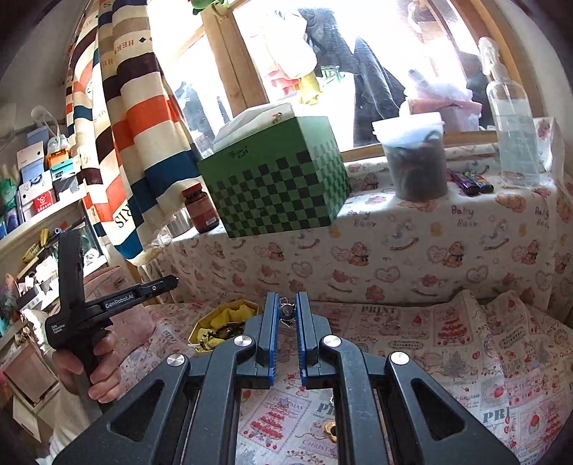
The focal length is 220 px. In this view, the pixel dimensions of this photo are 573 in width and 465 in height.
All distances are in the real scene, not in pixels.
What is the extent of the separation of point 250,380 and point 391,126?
0.274 metres

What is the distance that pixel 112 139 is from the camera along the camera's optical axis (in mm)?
395

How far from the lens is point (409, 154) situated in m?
0.213

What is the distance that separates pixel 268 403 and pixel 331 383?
0.652 ft

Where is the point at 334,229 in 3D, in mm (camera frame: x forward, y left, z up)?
(283, -62, 16)

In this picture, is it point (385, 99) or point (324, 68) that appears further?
point (324, 68)

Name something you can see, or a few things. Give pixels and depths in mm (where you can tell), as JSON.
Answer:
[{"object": "clear spray bottle", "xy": [512, 122]}, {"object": "dark-filled plastic tub", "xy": [415, 157], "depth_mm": 210}]

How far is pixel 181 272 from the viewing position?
21.38 inches

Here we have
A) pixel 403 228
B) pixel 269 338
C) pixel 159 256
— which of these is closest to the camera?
pixel 269 338

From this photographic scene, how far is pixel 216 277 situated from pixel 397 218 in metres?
0.389

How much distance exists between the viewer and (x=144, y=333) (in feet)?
1.270

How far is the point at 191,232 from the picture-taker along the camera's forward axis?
507 mm

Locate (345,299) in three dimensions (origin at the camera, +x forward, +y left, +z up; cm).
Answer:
(33.7, -9.5, -9.4)

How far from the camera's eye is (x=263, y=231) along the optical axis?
310 millimetres

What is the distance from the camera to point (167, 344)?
13.35 inches

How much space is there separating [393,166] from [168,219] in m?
0.444

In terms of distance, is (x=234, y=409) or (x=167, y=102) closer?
(x=234, y=409)

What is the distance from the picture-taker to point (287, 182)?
25.2 centimetres
